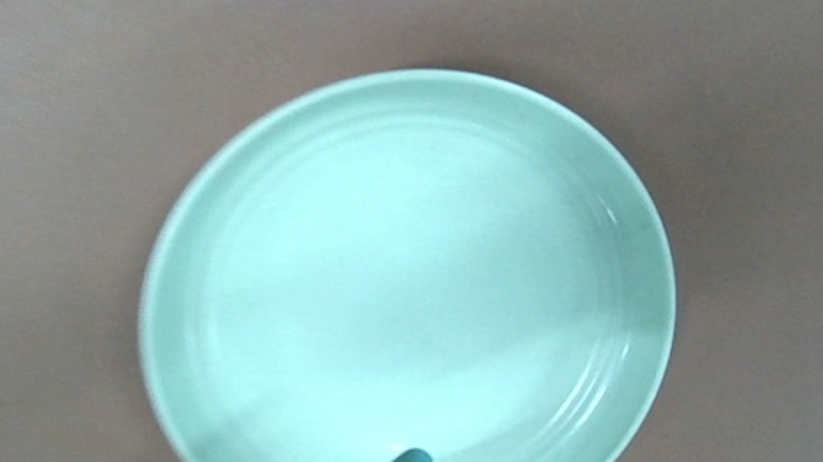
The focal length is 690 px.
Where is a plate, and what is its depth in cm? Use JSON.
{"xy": [418, 258], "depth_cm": 26.8}
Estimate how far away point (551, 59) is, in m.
0.249
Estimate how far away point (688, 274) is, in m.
0.290
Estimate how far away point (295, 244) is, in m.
0.258
